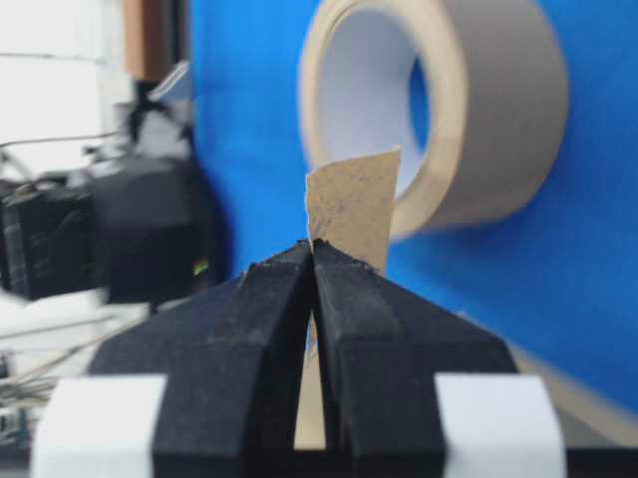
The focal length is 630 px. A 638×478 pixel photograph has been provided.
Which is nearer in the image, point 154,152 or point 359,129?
point 359,129

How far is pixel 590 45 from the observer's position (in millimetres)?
192

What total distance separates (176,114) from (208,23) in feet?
0.337

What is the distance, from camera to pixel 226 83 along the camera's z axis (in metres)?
0.415

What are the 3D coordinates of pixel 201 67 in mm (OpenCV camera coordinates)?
(-75, -119, 449)

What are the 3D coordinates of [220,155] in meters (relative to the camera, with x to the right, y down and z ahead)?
(-0.061, -0.055, 0.441)

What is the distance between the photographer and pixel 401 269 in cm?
28.6

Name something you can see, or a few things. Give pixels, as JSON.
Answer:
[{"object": "tape roll", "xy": [470, 111]}]

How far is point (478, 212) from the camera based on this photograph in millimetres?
214

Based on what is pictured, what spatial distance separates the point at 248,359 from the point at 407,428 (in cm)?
1.9

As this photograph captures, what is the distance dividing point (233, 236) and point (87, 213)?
0.115 metres

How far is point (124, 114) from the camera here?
57.2 cm

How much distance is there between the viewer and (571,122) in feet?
0.659

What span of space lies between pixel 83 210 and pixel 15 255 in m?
0.056

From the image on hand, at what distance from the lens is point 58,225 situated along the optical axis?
0.456 meters

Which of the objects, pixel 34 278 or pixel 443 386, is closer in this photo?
pixel 443 386

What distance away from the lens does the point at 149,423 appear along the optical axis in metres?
0.062

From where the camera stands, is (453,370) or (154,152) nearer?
(453,370)
